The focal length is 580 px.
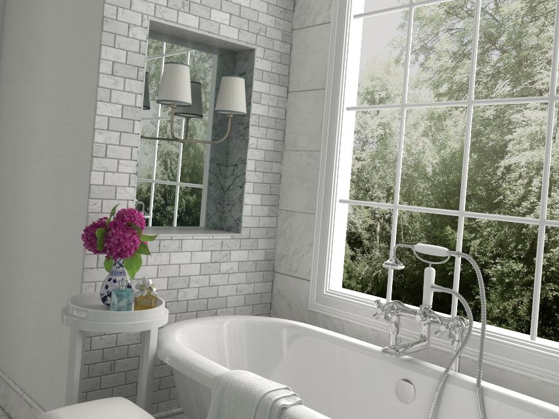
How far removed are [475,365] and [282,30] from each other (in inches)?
85.8

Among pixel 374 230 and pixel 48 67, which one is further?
pixel 374 230

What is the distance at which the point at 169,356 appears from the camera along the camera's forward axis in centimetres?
243

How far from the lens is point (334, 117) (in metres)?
3.27

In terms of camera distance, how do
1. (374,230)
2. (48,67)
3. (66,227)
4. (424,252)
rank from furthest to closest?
(374,230)
(48,67)
(66,227)
(424,252)

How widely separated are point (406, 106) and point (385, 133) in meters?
6.57

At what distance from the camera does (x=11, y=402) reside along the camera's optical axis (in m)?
3.48

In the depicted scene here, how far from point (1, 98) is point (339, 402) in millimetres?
2893

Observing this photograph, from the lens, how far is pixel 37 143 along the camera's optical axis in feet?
11.0

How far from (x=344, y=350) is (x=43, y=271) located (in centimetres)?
167

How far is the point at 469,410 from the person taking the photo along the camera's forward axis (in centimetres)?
229

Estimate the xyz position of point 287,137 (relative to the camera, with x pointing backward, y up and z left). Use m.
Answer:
(-3.56, 0.44, -0.05)

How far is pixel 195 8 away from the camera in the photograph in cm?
308

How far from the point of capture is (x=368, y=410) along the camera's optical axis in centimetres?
263

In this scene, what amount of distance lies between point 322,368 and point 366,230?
689 centimetres

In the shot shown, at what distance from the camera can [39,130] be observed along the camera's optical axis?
10.9 ft

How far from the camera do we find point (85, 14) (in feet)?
9.56

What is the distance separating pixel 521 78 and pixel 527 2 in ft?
3.35

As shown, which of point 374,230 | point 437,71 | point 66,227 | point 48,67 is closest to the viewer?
point 66,227

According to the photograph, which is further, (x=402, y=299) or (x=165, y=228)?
(x=402, y=299)

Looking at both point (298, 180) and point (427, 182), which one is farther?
point (427, 182)

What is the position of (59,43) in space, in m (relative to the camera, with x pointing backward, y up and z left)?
(-3.16, 0.90, 1.19)

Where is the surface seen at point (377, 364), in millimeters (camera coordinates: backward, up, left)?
(-2646, -696, -442)
